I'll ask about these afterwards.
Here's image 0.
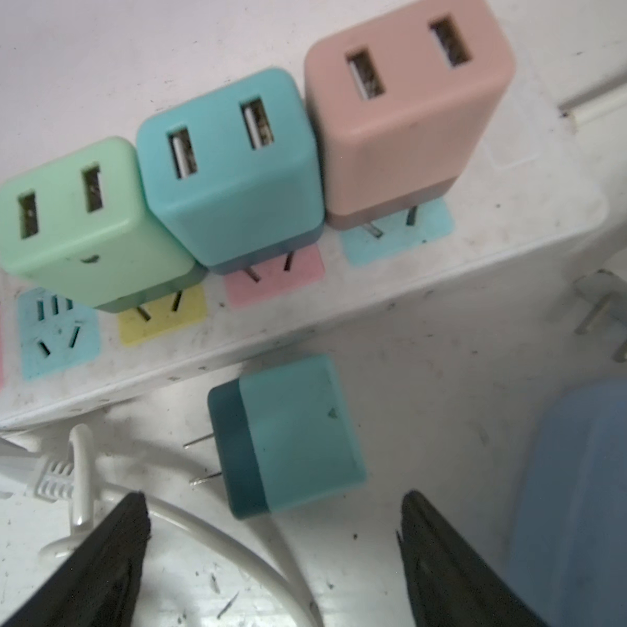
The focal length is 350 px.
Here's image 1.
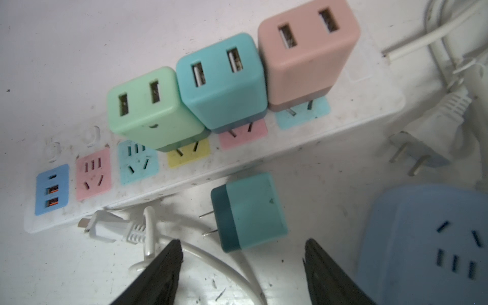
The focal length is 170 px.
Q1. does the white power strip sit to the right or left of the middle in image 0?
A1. right

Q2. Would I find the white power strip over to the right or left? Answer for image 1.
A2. right

